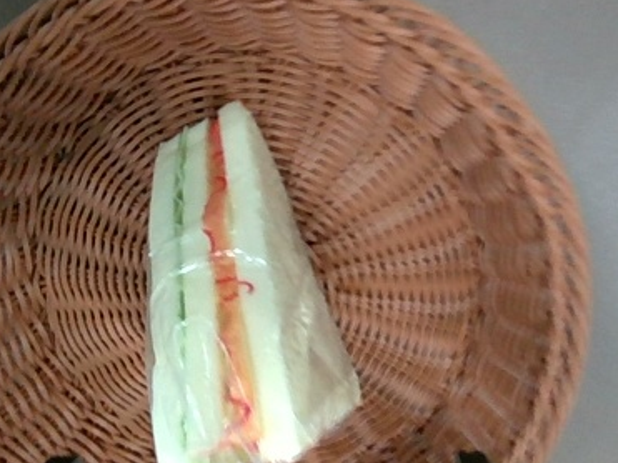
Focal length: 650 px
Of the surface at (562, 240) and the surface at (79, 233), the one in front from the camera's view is the surface at (562, 240).
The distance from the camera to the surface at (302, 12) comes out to 25cm.
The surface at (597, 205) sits 30cm from the camera.
